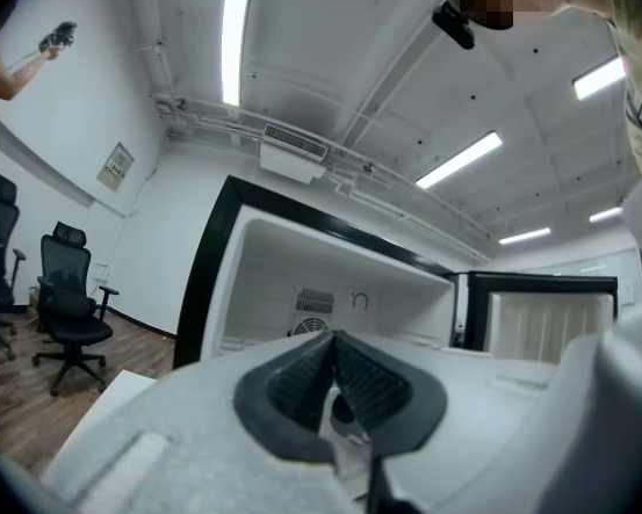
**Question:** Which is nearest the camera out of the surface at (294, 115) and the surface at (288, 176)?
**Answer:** surface at (294, 115)

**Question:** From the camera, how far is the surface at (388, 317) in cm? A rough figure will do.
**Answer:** 41

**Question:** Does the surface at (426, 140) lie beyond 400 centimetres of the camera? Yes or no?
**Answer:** no

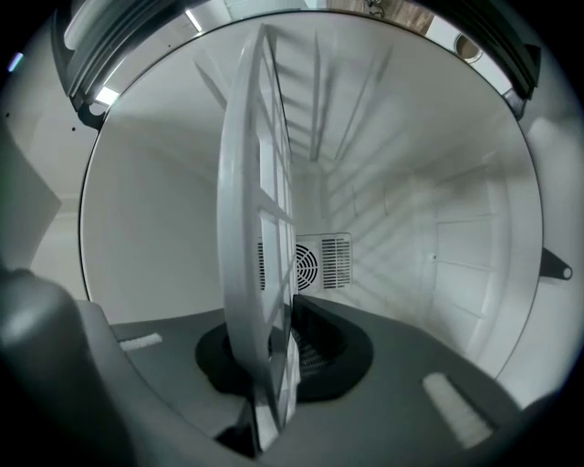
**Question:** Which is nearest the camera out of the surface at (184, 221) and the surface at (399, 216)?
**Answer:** surface at (184, 221)

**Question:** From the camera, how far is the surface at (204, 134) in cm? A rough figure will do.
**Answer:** 13

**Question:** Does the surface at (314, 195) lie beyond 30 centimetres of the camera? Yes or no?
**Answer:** no

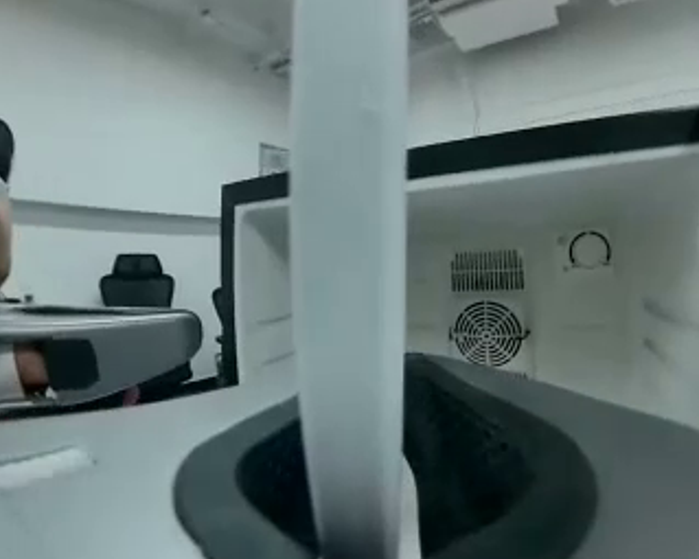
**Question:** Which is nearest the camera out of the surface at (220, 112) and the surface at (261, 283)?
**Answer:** surface at (261, 283)

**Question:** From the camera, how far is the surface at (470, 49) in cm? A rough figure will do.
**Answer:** 231

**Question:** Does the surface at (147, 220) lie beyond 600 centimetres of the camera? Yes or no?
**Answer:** no

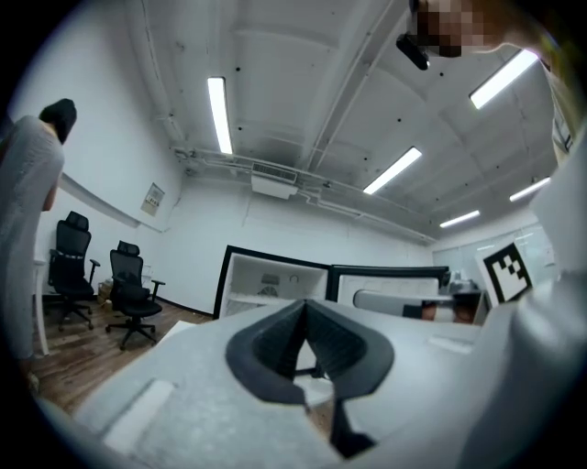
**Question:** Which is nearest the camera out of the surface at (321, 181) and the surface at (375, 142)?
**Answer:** surface at (375, 142)

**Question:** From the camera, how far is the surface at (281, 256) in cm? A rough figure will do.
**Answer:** 53

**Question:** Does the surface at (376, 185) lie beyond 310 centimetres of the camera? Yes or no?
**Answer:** no

